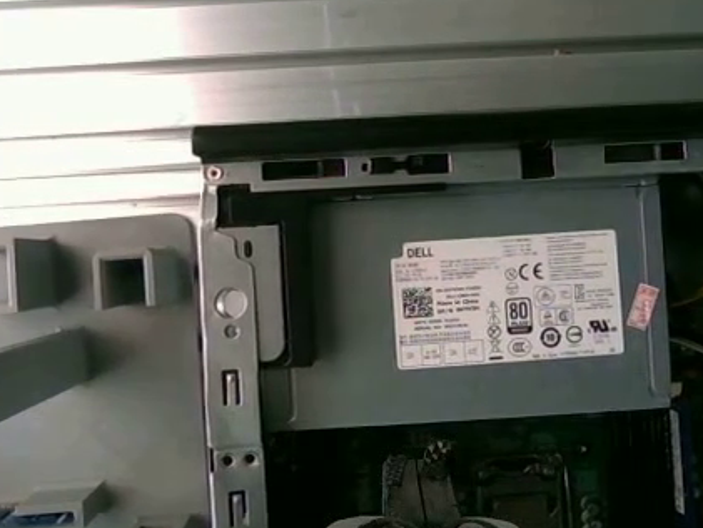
Prompt: How far away from the viewer does point (241, 313) sit? In centimetres, please. A rough figure will do.
Response: 21

Prompt: Please give distance of the grey holder block at (29, 395) from point (508, 510). In centimetres, please. A rough figure will do.
Response: 25

Prompt: What's the distance from my viewpoint to the grey holder block at (29, 395)? In centimetres, please. A rough figure will do.
Response: 32

Prompt: Please give distance of point (575, 259) from point (653, 243). In centimetres, please. A rough figure will do.
Response: 3

Prompt: Measure how far point (67, 131) and point (241, 313) are from each other. In centimetres, please. A rough figure will do.
Response: 23

Prompt: Find which of point (508, 510) and point (605, 159) lies farther from the camera.
Response: point (508, 510)

Prompt: which one closer to camera, point (653, 243) or point (67, 131)?
Response: point (653, 243)

Prompt: What depth does the camera see point (468, 132) at? In centimetres, please. A rough figure will do.
Response: 21

